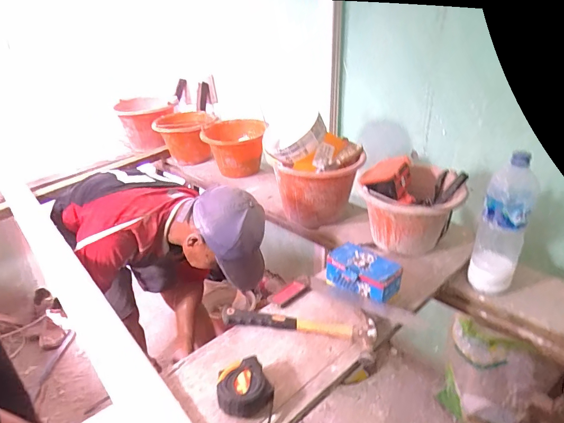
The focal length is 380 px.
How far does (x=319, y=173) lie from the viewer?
101.1cm

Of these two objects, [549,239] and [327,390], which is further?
[549,239]

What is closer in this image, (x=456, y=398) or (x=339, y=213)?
(x=339, y=213)

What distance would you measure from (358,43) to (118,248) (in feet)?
3.333

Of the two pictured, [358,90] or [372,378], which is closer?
[358,90]

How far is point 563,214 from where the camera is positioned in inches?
42.54

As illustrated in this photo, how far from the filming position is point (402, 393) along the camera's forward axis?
1.511 meters

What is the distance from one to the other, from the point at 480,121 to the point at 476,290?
1.826 feet

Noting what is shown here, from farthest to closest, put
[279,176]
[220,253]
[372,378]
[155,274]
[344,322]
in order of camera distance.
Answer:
[372,378] > [155,274] > [279,176] > [220,253] > [344,322]

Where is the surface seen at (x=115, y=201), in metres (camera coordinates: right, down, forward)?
(-0.416, -0.024, 0.953)

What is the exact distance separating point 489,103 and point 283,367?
944 mm

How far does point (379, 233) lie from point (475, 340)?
0.738 meters

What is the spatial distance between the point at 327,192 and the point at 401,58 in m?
0.602

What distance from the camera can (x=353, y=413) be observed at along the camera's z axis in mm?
1439

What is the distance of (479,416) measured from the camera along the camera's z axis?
1349 mm

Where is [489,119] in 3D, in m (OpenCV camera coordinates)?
(0.612, -0.271, 1.128)

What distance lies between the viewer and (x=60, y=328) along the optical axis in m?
1.733

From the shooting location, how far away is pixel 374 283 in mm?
741

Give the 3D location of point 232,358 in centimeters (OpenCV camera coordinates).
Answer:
(-8.8, 25.8, 67.0)

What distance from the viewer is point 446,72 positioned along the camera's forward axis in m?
1.165

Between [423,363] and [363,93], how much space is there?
1.128 m

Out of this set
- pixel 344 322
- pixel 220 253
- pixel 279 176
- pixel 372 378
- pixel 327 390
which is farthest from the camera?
pixel 372 378

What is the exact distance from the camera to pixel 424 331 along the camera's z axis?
163.2 cm
